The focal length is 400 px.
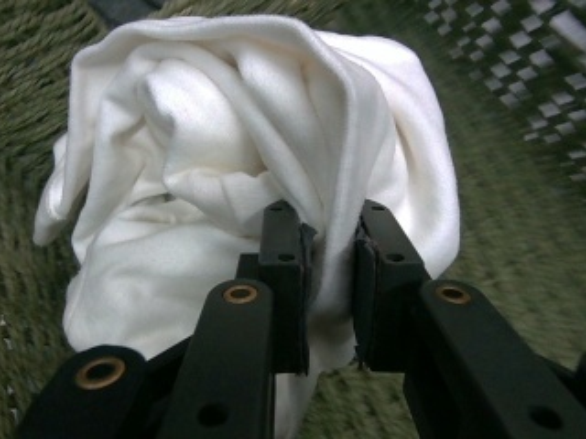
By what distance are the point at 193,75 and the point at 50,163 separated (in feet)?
0.566

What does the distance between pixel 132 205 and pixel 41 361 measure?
3.86 inches

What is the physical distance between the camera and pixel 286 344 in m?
0.079

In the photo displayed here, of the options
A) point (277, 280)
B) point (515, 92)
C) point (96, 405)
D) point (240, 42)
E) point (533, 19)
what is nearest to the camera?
point (96, 405)

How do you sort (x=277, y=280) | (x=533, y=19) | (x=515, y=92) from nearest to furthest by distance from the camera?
(x=277, y=280), (x=533, y=19), (x=515, y=92)

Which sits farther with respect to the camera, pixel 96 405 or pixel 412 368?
pixel 412 368

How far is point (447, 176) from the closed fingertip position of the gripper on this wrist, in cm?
4.3

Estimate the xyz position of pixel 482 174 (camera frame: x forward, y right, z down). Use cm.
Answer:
(20.8, 9.8, -2.3)

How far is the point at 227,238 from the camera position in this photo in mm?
112

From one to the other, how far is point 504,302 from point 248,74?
16.3 centimetres

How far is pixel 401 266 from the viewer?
0.247ft

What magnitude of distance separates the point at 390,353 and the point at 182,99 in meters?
0.078

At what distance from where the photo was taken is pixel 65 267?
211 mm

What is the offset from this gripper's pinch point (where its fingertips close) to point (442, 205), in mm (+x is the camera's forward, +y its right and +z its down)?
(6, 36, -11)

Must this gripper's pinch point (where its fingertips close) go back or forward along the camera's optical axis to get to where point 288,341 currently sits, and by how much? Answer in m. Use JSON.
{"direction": "back", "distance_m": 0.034}

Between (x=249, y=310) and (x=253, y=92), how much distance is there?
56 millimetres

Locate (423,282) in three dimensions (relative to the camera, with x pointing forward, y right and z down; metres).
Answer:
(0.076, 0.025, 0.012)

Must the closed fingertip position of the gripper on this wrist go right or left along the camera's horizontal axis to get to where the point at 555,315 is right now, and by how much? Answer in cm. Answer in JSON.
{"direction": "right", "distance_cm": 11.3}

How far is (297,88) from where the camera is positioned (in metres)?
0.095

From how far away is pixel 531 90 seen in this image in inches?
7.50

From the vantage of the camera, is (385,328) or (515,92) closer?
(385,328)

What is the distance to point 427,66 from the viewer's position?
0.230m

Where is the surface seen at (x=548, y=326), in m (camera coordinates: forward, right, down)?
(0.184, 0.117, 0.049)

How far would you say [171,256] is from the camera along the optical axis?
11.1cm

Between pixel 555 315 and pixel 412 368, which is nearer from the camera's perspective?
pixel 412 368

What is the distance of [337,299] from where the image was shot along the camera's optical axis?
3.71 inches

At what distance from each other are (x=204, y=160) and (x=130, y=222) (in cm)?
4.0
